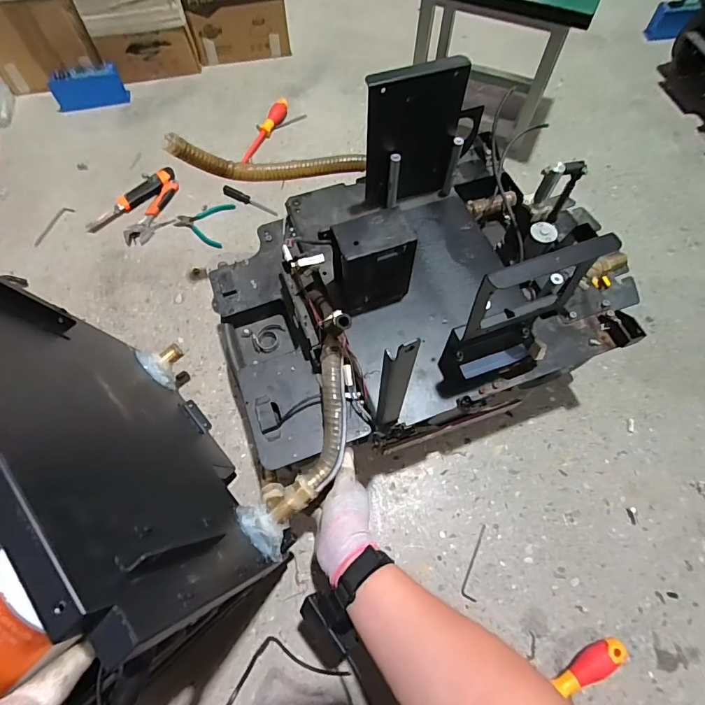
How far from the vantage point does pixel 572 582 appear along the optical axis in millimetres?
612

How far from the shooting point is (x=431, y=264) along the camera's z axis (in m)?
0.650

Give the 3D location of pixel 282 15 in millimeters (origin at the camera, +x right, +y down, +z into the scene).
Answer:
(-173, -839, 1073)

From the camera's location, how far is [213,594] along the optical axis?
13.51 inches

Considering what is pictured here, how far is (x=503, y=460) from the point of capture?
27.16 inches

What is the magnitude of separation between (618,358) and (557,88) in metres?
0.714

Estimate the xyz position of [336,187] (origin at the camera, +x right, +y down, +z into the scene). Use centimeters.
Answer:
(-2.6, -27.4, 71.7)

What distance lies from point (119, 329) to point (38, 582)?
0.650 m

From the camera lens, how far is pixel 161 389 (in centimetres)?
64.4

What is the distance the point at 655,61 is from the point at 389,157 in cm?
91.5

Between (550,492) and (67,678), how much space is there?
629mm

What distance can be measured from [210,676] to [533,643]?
0.432 m

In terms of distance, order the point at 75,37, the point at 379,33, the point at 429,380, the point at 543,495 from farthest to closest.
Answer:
the point at 379,33
the point at 75,37
the point at 543,495
the point at 429,380

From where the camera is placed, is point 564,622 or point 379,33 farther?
point 379,33

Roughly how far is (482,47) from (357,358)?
1.011 meters

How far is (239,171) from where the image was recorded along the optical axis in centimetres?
67.0

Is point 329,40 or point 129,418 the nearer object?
point 129,418

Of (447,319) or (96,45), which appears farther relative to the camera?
(96,45)

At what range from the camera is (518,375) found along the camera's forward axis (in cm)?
58.4

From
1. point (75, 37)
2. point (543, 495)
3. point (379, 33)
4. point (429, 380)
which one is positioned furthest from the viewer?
point (379, 33)

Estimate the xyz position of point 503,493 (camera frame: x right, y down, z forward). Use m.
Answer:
(0.234, 0.219, 0.668)

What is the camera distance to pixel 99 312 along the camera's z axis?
80.9 centimetres

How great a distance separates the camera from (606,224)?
0.869 m
